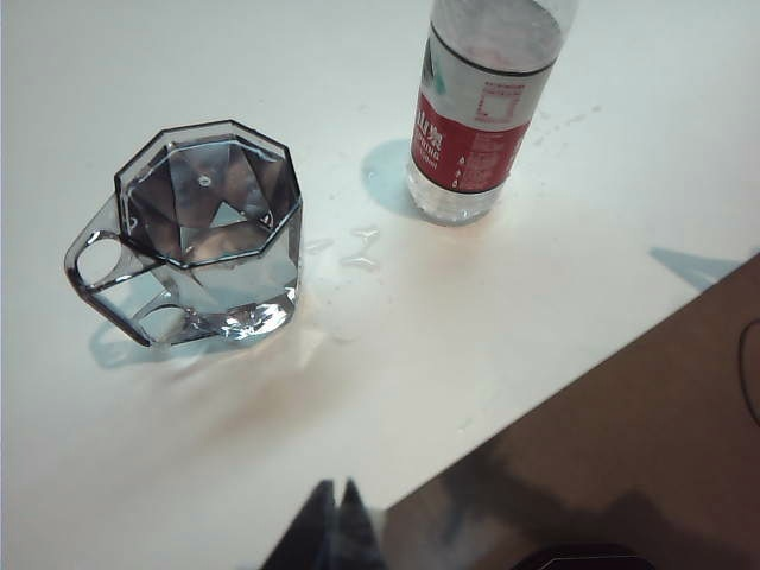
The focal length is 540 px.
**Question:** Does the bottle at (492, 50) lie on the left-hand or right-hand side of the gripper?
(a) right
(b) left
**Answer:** a

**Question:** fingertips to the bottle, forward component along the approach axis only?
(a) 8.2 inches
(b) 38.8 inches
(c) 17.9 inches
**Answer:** a

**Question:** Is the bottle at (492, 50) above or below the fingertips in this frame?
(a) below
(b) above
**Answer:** b

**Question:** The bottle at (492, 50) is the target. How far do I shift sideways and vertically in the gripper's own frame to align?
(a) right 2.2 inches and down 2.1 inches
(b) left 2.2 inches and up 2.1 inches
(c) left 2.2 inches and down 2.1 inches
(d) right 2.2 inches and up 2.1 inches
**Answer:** d

